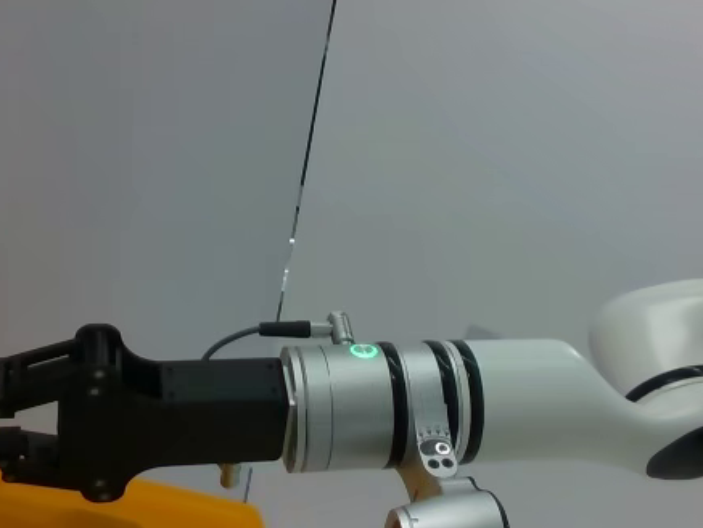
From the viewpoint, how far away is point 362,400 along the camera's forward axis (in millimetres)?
412

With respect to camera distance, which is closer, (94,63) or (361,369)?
(361,369)

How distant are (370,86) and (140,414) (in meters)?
0.614

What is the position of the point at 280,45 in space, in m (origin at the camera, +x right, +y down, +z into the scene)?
(-0.065, -0.199, 0.906)

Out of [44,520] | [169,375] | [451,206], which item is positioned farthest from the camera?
[451,206]

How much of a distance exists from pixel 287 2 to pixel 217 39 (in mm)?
119

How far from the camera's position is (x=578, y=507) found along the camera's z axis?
0.813 metres

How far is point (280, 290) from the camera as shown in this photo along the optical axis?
0.948m

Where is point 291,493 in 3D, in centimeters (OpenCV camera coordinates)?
(-5.6, 21.5, 90.7)

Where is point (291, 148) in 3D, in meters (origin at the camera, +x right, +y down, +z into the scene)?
(-0.057, -0.110, 0.942)

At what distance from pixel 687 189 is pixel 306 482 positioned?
419 millimetres

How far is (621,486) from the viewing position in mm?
804

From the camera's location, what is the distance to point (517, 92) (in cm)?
89.5

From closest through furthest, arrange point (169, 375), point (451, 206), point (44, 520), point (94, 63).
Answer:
point (169, 375), point (44, 520), point (94, 63), point (451, 206)

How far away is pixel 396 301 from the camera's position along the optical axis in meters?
0.902

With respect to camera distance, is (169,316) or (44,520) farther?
(169,316)

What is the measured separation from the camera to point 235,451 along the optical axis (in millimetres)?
413

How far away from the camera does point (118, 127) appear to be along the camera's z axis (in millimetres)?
711

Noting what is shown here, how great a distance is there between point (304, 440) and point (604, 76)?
0.568 m

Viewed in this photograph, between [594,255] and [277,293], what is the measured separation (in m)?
0.296

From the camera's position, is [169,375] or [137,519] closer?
[169,375]

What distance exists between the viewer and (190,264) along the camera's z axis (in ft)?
2.663

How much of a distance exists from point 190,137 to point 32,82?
0.179m
